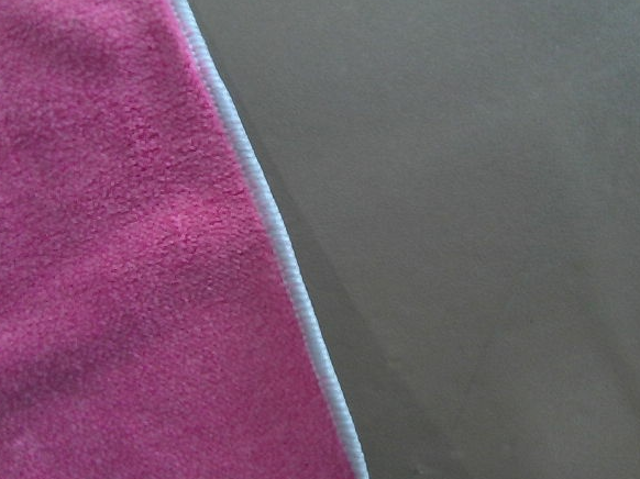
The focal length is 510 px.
### Could you tell me how far apart the point at (x=360, y=28) and the hem seen at (x=264, y=205) really are?
The distance from the point at (x=360, y=28) to the hem seen at (x=264, y=205) is 6.9 cm.

### Checking: how far is the point at (x=67, y=137) from the point at (x=615, y=365)?
Straight-line distance, the point at (x=67, y=137) to the point at (x=615, y=365): 20.1 cm.

### Find the depth of the hem seen at (x=264, y=205).
The picture puts the hem seen at (x=264, y=205) at a depth of 17.4 cm.

### How far off is the point at (x=360, y=28) from whoever took this picture?
The depth of the point at (x=360, y=28) is 17.4 cm.

### Distance, the point at (x=385, y=256) to the point at (x=253, y=300)?
Measured point to point, the point at (x=385, y=256) and the point at (x=253, y=300) are 4.7 cm apart.

### What's the distance to the point at (x=385, y=256) from the camera position?
The distance from the camera to the point at (x=385, y=256) is 17.2 cm.

### dist the point at (x=471, y=118) to the point at (x=7, y=195)?
Measured point to point, the point at (x=471, y=118) and the point at (x=7, y=195) are 16.4 cm apart.

